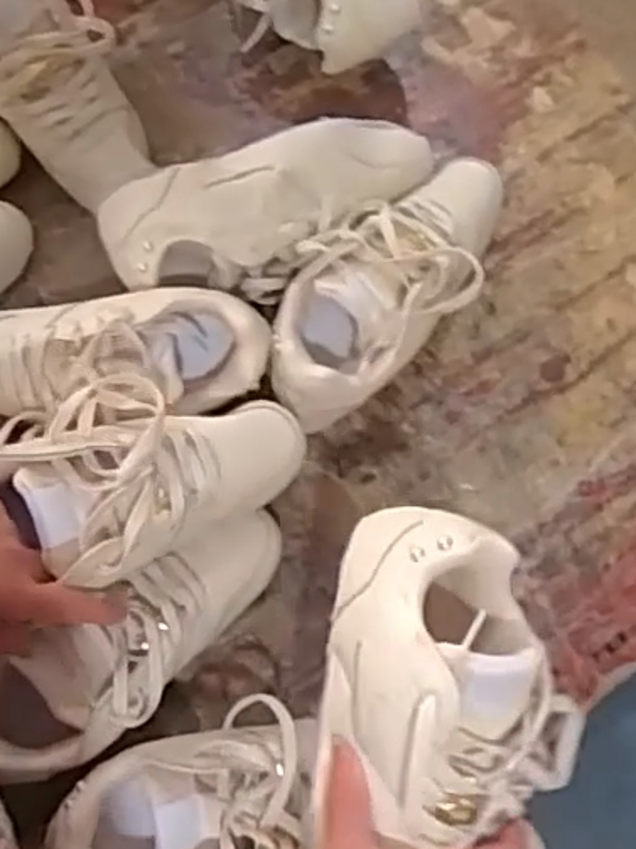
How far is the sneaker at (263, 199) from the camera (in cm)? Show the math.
Edges: (108, 260), (433, 157)
Real span across the view ~ 25.9 cm
Apparent span = sqrt((433 - 108)**2 + (260 - 157)**2) = 341 px
Focal length ~ 950 px
Depth = focal length * real span / apparent span = 950 * 25.9 / 341 = 72.2 cm
